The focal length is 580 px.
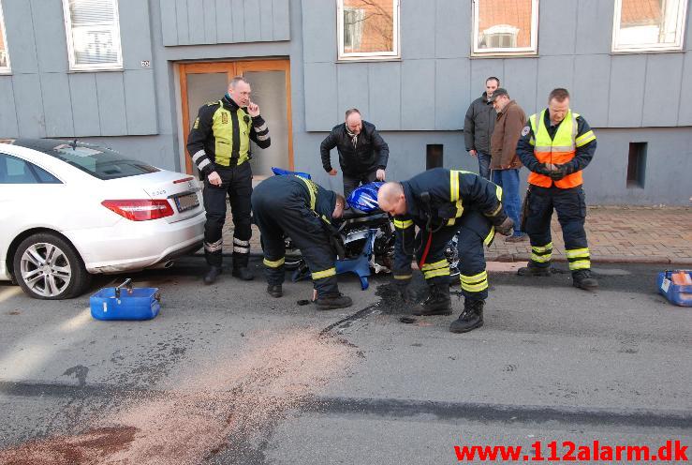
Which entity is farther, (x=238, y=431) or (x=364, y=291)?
(x=364, y=291)

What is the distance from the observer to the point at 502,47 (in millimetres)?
9609

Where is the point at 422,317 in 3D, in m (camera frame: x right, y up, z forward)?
(0.66, -0.73, 5.01)

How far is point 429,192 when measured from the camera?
4395mm

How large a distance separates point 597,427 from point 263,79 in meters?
8.56

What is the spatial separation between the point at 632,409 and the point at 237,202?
4.33 m

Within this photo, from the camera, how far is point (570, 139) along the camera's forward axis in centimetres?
568

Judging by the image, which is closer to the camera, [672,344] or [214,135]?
[672,344]

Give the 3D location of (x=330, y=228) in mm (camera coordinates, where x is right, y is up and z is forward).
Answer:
(-143, 38, 5238)

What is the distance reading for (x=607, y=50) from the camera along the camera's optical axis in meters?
9.25

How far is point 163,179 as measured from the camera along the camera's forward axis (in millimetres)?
5875

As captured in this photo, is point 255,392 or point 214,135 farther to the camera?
point 214,135

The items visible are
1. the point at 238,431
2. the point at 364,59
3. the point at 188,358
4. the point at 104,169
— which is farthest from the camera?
the point at 364,59

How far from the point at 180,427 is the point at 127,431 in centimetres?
29

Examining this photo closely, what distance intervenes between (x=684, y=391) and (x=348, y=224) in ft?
10.6

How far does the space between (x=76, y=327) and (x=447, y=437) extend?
10.8 feet

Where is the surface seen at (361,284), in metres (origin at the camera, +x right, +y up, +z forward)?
(0.16, -0.52, 5.84)

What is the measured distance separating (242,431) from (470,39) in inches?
313

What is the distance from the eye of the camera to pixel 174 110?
10.5 m

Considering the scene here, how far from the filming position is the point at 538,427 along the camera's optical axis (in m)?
3.23

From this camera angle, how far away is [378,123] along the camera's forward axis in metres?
9.87

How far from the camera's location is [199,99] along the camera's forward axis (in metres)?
10.6

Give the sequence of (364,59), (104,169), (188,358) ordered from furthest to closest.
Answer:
1. (364,59)
2. (104,169)
3. (188,358)
